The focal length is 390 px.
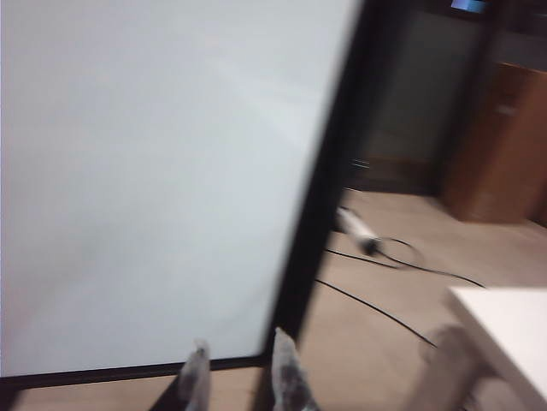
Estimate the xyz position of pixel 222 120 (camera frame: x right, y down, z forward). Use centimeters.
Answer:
(-4.0, -6.1, 28.2)

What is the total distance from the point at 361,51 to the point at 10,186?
25.8cm

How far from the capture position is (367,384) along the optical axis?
1.254 metres

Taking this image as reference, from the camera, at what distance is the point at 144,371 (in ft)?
1.204

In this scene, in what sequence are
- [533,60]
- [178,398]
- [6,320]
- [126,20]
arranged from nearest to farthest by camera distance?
1. [178,398]
2. [126,20]
3. [6,320]
4. [533,60]

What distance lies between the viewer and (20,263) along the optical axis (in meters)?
0.288

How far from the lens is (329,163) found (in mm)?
311

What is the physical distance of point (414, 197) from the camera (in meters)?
2.979

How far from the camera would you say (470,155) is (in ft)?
8.764

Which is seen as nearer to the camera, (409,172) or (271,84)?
(271,84)

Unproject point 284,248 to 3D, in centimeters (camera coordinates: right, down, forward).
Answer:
(0.5, 4.0, 35.1)

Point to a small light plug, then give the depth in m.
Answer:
(355,224), 0.326 m

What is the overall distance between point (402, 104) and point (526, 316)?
7.745ft

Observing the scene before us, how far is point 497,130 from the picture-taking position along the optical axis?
2.470 metres

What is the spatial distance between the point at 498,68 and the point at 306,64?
8.902 ft

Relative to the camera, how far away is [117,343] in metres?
0.346

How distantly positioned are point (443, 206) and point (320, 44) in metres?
2.916

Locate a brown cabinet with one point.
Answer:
(500, 145)

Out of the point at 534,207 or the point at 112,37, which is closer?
the point at 112,37

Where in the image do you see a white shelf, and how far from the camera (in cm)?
[508,329], 39.3 cm
